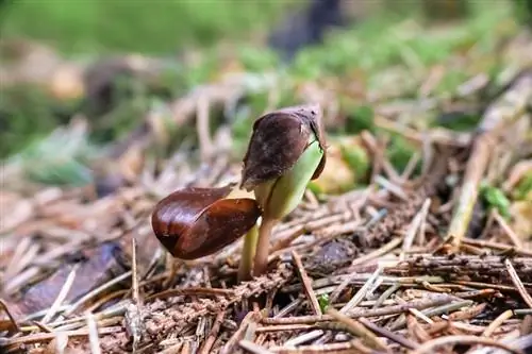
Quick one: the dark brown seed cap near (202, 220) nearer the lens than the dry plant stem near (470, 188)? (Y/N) Y
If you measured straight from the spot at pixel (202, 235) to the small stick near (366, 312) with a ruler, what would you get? 1.0 in
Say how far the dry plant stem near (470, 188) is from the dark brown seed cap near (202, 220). 2.3 in
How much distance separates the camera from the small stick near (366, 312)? 4.8 in
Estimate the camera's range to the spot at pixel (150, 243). 6.2 in
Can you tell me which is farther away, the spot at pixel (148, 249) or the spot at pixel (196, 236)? the spot at pixel (148, 249)
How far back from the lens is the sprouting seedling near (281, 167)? 4.8 in
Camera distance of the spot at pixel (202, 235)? 4.9 in
